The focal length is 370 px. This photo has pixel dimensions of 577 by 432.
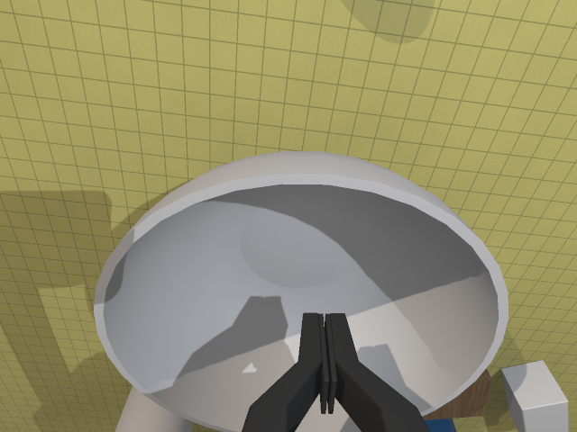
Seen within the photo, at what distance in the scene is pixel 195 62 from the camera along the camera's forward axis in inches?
5.15

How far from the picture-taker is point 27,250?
0.598 feet

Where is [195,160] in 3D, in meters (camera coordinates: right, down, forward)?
(-0.039, -0.023, 0.153)

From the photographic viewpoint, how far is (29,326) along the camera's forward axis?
21.5 cm

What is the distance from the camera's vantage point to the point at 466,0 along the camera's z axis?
0.119 meters

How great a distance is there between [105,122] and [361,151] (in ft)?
0.335

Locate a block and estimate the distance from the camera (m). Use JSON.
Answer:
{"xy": [535, 399], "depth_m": 0.212}

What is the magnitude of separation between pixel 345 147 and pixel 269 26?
5.3cm

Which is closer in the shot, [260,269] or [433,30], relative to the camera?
[433,30]

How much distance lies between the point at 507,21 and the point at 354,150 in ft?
0.215

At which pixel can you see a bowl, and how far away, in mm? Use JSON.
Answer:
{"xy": [285, 260], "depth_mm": 178}

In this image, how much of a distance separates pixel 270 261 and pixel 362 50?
10.1 cm

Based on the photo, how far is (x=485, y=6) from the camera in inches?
4.71

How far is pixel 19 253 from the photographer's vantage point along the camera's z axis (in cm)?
18.3

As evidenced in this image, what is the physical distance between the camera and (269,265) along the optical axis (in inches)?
7.08

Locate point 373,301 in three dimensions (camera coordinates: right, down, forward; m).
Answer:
(0.042, 0.042, 0.180)

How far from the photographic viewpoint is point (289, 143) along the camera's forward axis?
0.148m

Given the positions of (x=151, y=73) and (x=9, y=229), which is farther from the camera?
(x=9, y=229)
